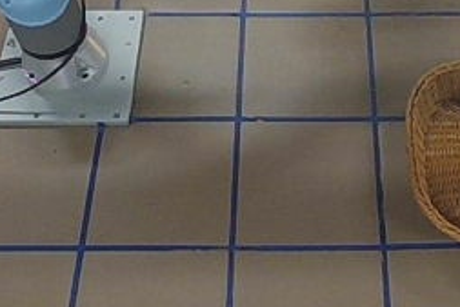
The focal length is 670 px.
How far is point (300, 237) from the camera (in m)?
1.071
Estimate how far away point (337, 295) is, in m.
1.027
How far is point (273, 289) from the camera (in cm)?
102.9
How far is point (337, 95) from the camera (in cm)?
121.2
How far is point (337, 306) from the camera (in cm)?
101.7
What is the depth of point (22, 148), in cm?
115.1
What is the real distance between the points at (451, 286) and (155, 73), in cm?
64.4
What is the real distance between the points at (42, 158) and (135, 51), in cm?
26.0
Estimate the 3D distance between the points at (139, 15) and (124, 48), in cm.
8.5
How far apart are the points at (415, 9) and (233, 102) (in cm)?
40.5
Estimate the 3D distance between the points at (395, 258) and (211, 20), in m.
0.583
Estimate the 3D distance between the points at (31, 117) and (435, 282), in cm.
74.2
